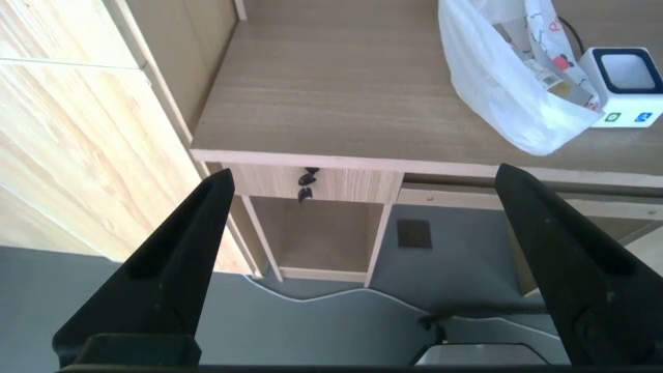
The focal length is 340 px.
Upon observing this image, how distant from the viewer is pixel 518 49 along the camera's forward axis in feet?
1.909

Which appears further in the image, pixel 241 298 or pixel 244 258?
pixel 241 298

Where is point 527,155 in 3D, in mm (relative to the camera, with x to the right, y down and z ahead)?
(278, -56, 487)

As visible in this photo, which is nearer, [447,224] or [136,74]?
[136,74]

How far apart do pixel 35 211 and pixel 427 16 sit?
3.281 ft

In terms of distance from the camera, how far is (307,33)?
25.02 inches

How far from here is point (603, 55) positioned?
516 millimetres

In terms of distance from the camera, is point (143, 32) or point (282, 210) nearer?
point (143, 32)

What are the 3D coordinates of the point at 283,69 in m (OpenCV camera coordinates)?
(-0.086, -0.213, 0.578)

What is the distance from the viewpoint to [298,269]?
3.344 ft

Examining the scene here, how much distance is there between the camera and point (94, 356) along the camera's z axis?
0.062 meters

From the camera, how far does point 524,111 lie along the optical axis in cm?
42.6

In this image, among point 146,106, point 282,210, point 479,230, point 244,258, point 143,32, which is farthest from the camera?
point 479,230

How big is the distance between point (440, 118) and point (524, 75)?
13.2 centimetres

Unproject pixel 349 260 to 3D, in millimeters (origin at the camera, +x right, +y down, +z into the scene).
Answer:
(47, 198, 1024)

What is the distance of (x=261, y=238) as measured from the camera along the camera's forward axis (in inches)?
32.10

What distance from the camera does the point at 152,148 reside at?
21.04 inches

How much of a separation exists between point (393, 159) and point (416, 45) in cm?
27.9

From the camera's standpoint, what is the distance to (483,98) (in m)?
0.468

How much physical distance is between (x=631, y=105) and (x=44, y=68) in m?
0.793

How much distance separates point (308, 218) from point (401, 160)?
64.1cm

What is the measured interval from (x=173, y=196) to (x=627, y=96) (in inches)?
30.11

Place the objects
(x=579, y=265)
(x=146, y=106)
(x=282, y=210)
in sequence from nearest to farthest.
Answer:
1. (x=579, y=265)
2. (x=146, y=106)
3. (x=282, y=210)
